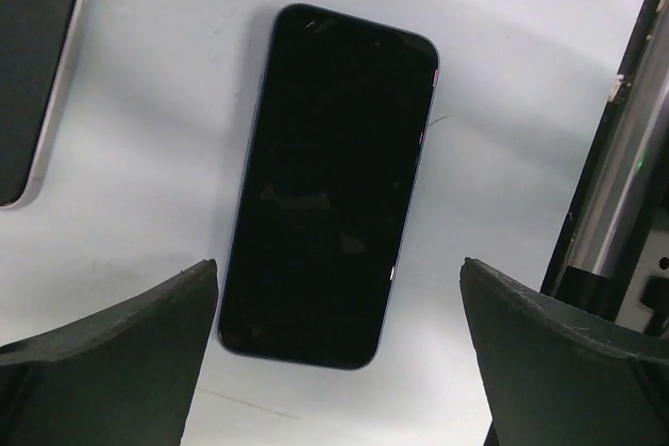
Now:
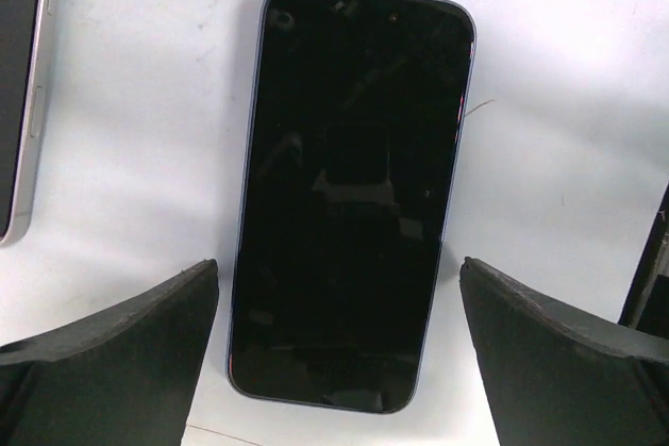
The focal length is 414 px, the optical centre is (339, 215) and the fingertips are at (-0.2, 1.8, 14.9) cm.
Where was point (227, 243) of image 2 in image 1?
[223, 225]
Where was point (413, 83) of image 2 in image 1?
[388, 96]
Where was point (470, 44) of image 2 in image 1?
[435, 71]
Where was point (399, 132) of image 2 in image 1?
[375, 135]
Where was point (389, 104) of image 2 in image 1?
[369, 112]
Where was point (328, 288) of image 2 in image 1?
[308, 265]
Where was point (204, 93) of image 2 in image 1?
[215, 88]
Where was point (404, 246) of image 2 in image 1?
[374, 230]
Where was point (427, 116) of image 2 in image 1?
[397, 124]
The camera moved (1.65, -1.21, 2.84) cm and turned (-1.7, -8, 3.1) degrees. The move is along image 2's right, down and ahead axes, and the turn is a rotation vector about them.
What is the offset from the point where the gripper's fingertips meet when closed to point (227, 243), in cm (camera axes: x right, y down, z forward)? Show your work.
In image 1: (223, 225)
Lens distortion: small
With the camera's turn undone = (223, 225) rotated by (1.7, 8, -3.1) degrees = (284, 217)
Parallax in x = 284 − 227 = 57 px
Pixels from centre = 284 − 339 = -55 px
Depth = (focal length × move right − pixels from centre × move ahead) / parallax = (414 × 1.65 − (-55) × 2.84) / 57 = (683.1 − (-156.2)) / 57 = 839.3 / 57 = 14.7 cm
Right of the camera = (x − centre x) × depth / focal length = (227 − 339) × 14.7 / 414 = -4.0 cm
Down from the camera = (y − centre y) × depth / focal length = (243 − 215) × 14.7 / 414 = 1.0 cm
From the fingertips = (right, down, depth) − fingertips = (-4.0, 1.0, 14.7) − (-0.2, 1.8, 14.9) = (-3.8, -0.8, -0.2) cm
Is that point where the fingertips would close? maybe
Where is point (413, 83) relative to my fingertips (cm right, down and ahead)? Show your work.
In image 1: (388, 96)
Lens distortion: small
With the camera's turn undone = (388, 96) rotated by (1.7, 8, -3.1) degrees = (442, 75)
Parallax in x = 442 − 413 = 29 px
Pixels from centre = 442 − 339 = 103 px
Depth = (focal length × move right − pixels from centre × move ahead) / parallax = (414 × 1.65 − 103 × 2.84) / 29 = (683.1 − 292.52) / 29 = 390.58 / 29 = 13.5 cm
Right of the camera = (x − centre x) × depth / focal length = (413 − 339) × 13.5 / 414 = 2.4 cm
Down from the camera = (y − centre y) × depth / focal length = (83 − 215) × 13.5 / 414 = -4.3 cm
From the fingertips = (right, down, depth) − fingertips = (2.4, -4.3, 13.5) − (-0.2, 1.8, 14.9) = (2.6, -6.1, -1.4) cm
Is that point where the fingertips would close? no
